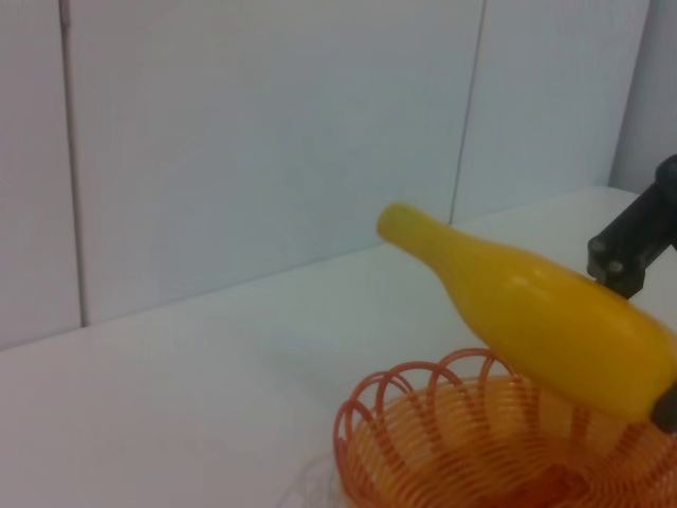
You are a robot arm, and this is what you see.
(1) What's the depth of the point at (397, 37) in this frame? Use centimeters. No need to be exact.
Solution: The distance from the camera to the point at (397, 37) is 52 cm.
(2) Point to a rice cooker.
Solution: I can't tell, because I don't see any rice cooker.
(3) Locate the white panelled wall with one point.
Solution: (263, 137)
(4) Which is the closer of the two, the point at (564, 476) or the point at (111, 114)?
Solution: Measured from the camera, the closer of the point at (564, 476) and the point at (111, 114) is the point at (564, 476).
